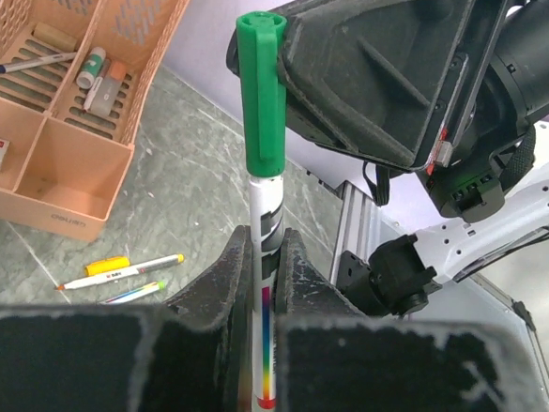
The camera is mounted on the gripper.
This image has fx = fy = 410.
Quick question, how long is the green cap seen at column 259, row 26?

1.6 in

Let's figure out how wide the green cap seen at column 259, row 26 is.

0.4 in

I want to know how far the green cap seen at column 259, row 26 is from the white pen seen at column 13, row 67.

20.5 in

